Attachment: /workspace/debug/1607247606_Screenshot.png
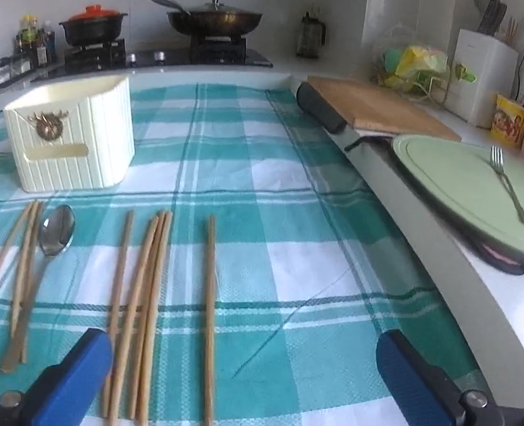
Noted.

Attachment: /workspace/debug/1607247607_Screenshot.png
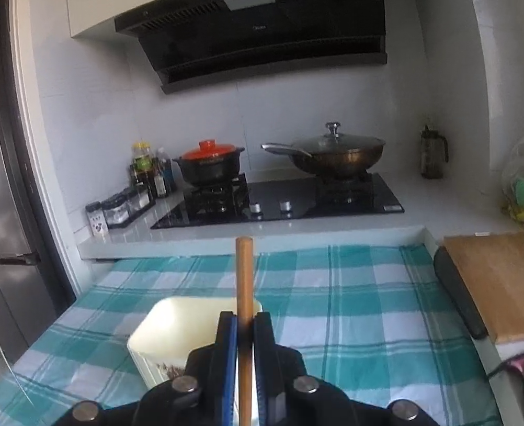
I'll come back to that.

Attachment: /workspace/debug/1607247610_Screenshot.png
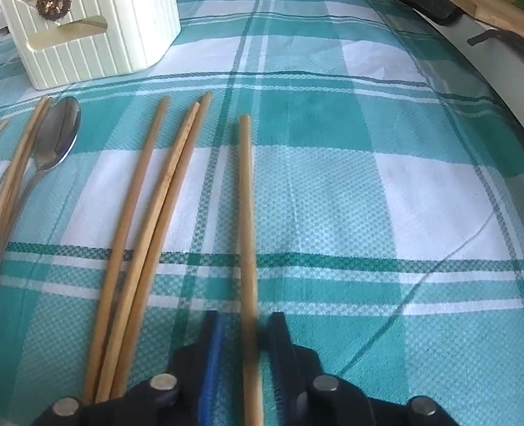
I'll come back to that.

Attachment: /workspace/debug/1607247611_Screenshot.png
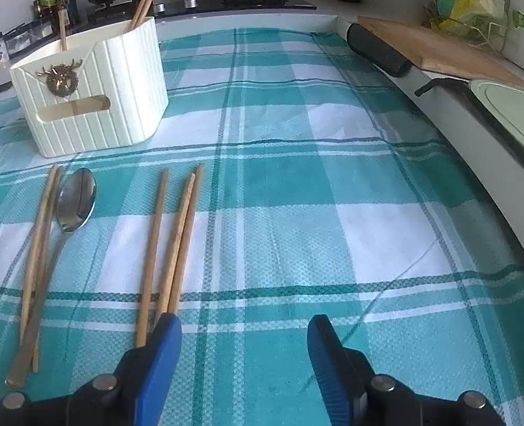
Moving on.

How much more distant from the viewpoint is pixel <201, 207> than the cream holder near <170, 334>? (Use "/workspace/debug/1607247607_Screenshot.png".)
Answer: 60.7 centimeters.
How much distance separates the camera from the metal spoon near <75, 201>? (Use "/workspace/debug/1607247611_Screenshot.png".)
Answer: 24.2 centimeters.
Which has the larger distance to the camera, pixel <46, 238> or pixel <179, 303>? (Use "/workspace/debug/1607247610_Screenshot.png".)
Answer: The more distant is pixel <46, 238>.
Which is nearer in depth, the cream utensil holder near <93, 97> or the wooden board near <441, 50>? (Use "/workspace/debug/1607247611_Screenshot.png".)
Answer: The cream utensil holder.
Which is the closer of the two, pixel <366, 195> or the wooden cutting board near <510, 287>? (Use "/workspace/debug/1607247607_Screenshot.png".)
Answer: The wooden cutting board near <510, 287> is closer.
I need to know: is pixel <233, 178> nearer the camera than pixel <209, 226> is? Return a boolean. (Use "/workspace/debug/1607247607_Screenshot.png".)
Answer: False
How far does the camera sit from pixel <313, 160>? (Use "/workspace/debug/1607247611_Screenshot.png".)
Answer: I'd say 29.7 centimeters.
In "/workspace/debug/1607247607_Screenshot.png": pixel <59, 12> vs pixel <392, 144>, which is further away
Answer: Pixel <392, 144>, by depth.
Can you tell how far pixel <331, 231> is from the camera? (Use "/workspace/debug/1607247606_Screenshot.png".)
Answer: Approximately 34.8 centimeters.
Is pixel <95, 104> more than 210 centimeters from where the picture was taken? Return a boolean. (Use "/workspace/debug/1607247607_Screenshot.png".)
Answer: False
